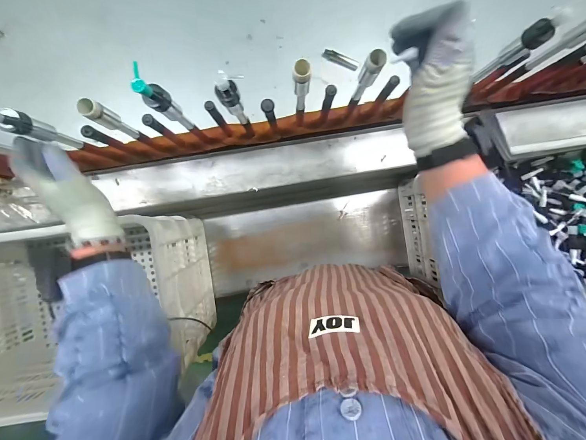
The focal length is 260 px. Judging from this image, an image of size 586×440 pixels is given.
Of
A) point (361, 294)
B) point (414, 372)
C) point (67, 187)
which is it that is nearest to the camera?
point (414, 372)

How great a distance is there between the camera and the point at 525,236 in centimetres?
28.4

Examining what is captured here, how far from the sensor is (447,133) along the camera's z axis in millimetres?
296

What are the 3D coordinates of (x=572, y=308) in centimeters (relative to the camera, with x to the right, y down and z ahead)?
(27.3, 8.7, 25.0)

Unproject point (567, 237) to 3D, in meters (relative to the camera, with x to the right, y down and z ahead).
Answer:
(0.654, 0.042, 0.610)

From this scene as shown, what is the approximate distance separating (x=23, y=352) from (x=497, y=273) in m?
1.095

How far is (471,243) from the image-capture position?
299 mm

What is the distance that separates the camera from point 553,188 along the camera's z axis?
63.5cm

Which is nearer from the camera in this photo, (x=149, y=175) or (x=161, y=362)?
(x=161, y=362)

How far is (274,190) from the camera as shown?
899 mm

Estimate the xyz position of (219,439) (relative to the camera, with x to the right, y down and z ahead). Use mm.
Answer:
(-54, 160, 187)

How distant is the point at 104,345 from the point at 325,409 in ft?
0.963

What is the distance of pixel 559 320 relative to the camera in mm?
230

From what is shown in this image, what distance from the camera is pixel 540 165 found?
2.047 ft

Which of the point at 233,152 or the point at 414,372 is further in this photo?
the point at 233,152

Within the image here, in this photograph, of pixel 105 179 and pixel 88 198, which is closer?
pixel 88 198

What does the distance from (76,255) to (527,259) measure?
1.794ft

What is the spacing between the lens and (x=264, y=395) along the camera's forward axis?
0.657 feet

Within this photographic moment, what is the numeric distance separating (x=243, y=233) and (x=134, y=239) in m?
0.299

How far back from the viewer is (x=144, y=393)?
26.6cm

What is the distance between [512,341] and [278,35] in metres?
0.669

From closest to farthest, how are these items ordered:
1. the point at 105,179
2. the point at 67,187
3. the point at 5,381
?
1. the point at 67,187
2. the point at 105,179
3. the point at 5,381

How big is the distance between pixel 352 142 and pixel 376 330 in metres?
0.458
